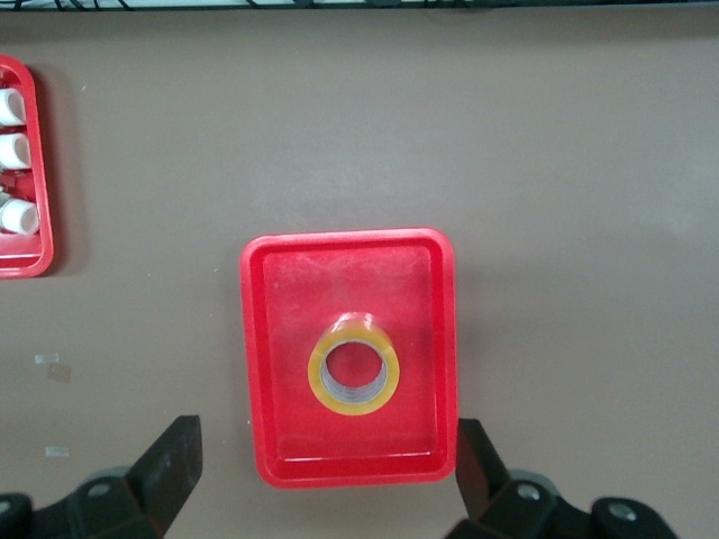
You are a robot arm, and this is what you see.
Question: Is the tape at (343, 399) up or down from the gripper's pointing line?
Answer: down

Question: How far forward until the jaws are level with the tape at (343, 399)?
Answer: about 36.4 cm

